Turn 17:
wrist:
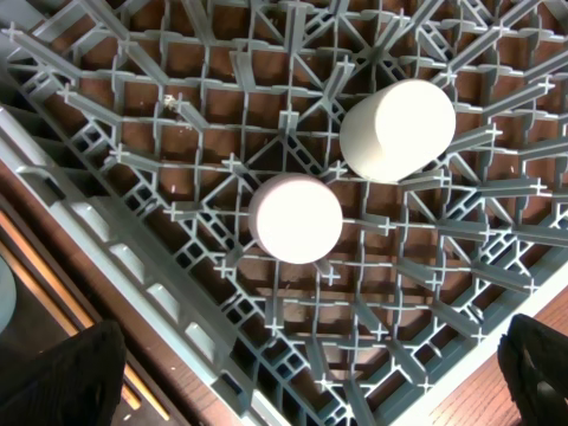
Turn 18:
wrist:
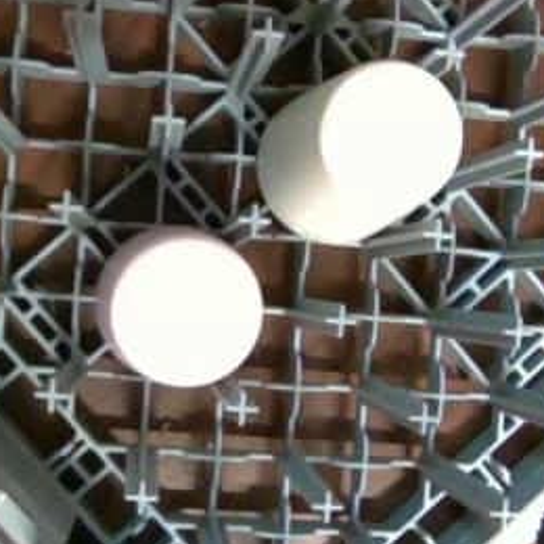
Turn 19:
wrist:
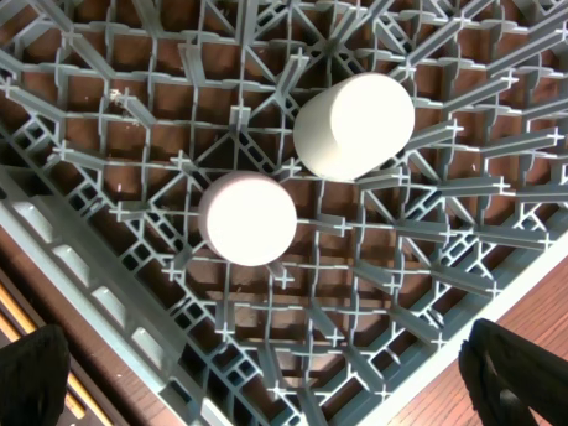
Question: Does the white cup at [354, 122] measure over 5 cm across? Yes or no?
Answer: yes

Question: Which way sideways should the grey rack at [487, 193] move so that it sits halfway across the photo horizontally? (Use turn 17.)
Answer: left

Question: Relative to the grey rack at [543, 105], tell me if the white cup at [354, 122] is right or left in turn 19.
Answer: left

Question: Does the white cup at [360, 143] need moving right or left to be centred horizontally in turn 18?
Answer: left

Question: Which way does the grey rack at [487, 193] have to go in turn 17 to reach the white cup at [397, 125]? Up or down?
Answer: up

